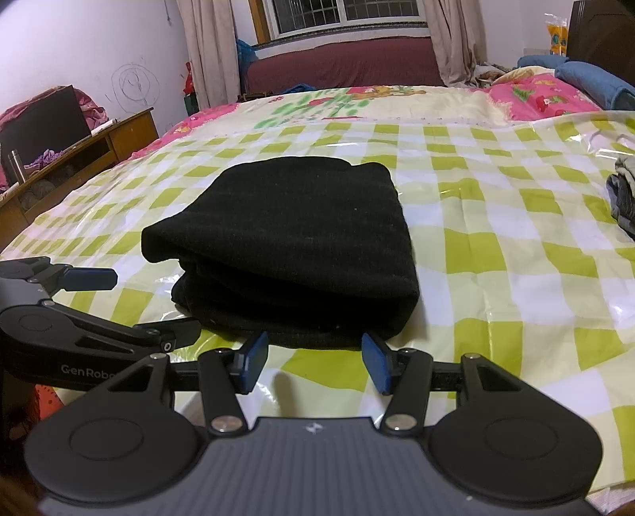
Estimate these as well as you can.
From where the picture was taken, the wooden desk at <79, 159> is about 114 centimetres away.
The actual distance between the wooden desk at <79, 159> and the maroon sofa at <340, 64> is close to 180 centimetres.
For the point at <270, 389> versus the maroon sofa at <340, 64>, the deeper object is the maroon sofa at <340, 64>.
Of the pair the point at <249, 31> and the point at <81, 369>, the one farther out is the point at <249, 31>.
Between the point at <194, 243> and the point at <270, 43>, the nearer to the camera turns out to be the point at <194, 243>.
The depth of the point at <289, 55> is 184 centimetres.
